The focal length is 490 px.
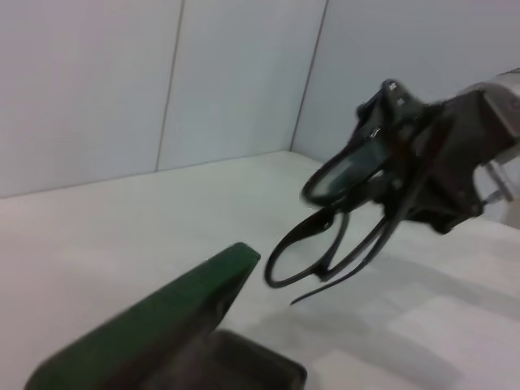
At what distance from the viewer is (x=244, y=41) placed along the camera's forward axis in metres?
0.699

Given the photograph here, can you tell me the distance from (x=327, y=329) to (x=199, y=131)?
384mm

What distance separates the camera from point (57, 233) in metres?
0.425

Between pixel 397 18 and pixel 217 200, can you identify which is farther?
pixel 397 18

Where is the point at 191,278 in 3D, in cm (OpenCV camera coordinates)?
(-3.1, 4.0, 24.2)

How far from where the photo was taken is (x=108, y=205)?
19.85 inches

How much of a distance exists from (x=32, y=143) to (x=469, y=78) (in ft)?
2.134

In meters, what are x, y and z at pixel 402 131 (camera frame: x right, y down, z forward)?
(0.090, -0.040, 0.303)

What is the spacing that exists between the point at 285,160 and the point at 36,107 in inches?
19.60

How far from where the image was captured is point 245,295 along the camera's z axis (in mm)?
399

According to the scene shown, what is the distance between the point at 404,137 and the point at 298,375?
6.16 inches

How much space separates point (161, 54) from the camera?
565mm

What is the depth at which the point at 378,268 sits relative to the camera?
1.700ft

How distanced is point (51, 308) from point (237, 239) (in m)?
0.212

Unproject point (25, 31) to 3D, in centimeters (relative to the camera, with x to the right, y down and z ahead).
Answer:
(-19.1, -13.9, 41.8)

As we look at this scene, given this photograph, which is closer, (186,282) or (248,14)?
(186,282)

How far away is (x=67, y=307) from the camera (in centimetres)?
33.3

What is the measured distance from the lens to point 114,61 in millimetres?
511

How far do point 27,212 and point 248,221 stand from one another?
0.225 m

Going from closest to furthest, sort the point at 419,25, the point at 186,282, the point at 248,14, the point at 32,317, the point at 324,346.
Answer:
the point at 186,282, the point at 32,317, the point at 324,346, the point at 248,14, the point at 419,25

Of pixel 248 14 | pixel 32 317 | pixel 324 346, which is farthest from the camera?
pixel 248 14

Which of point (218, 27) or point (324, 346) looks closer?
point (324, 346)

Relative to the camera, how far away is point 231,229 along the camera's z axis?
0.522 m
